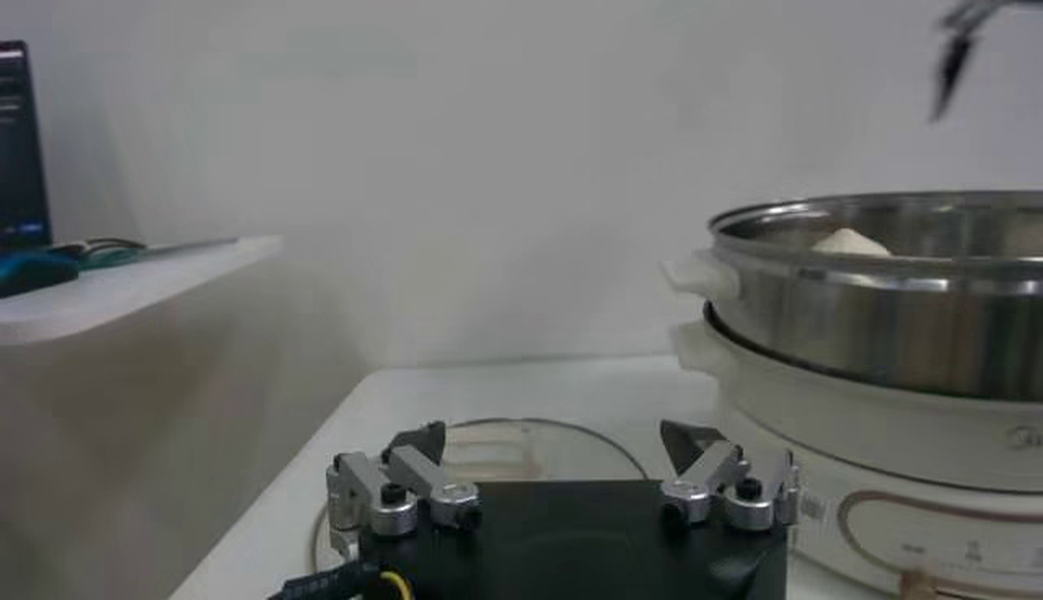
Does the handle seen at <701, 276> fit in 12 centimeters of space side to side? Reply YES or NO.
YES.
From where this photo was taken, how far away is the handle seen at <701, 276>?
Roughly 37.3 centimeters.
